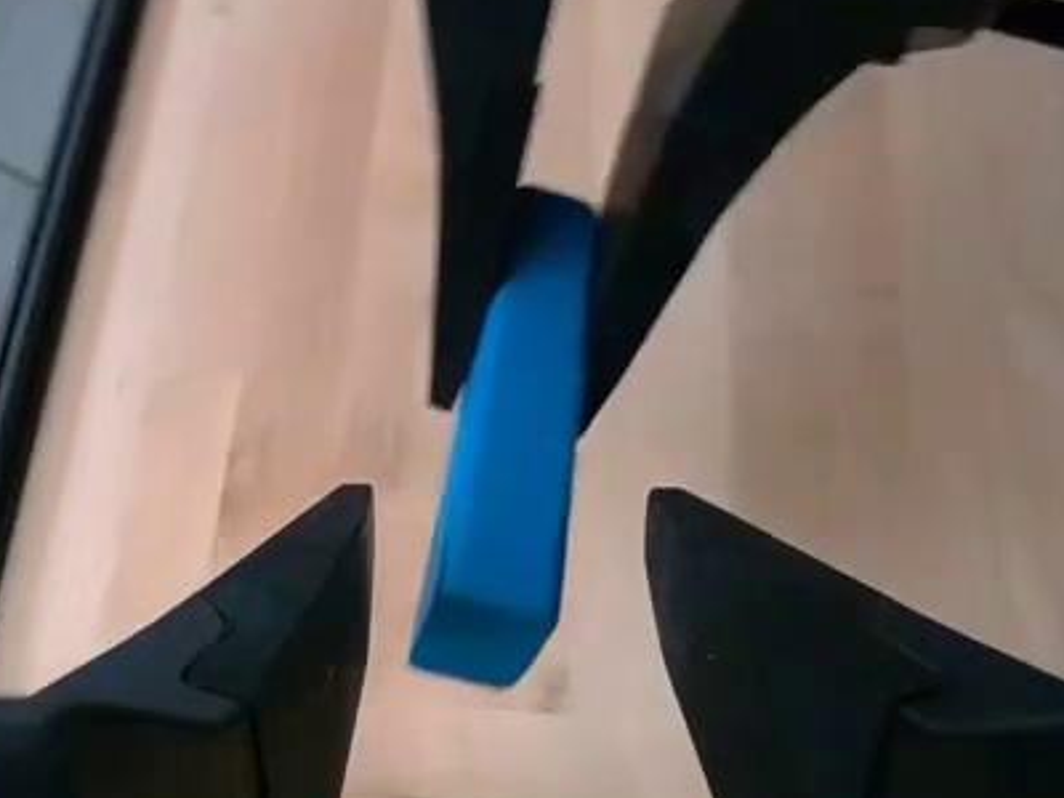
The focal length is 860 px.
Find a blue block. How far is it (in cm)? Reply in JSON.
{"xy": [498, 546], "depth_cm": 9.6}
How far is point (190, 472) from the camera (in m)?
0.339
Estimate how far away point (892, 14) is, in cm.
9.7
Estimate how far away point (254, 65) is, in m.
0.404
